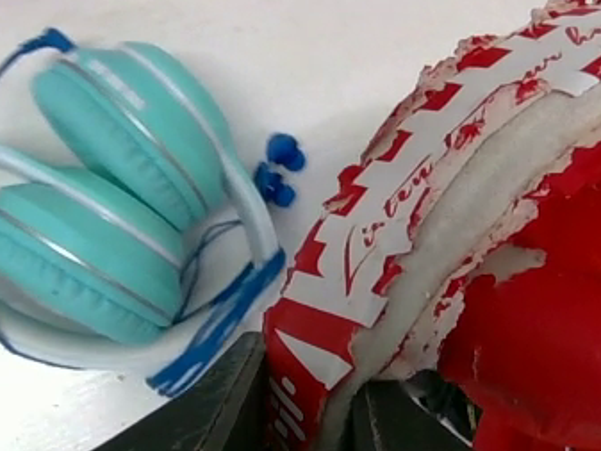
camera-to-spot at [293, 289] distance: 12 cm
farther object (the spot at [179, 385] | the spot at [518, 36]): the spot at [179, 385]
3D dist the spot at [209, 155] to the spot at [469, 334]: 20 cm
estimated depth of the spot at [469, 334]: 12 cm
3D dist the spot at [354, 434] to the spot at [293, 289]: 4 cm
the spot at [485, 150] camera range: 11 cm
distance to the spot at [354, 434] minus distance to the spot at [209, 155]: -21 cm
